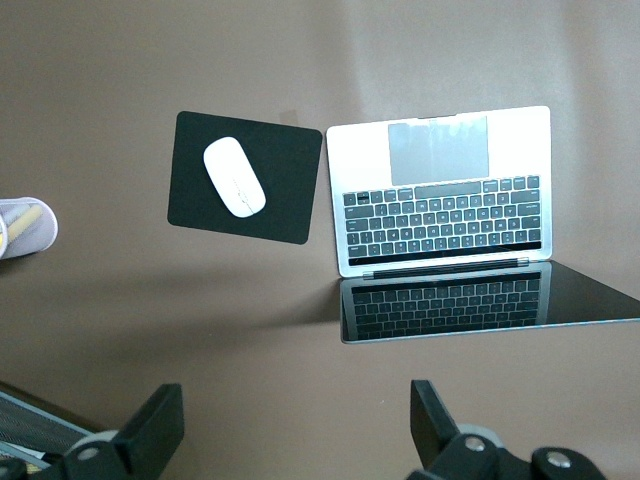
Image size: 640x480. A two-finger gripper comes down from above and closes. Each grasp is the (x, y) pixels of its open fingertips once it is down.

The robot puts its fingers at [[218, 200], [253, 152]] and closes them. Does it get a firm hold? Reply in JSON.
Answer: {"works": true}

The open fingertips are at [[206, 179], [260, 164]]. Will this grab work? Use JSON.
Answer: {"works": true}

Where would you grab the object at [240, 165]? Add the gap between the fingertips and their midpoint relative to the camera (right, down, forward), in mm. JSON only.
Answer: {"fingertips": [[212, 190], [259, 166]], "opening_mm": 76, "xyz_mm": [-122, -92, 542]}

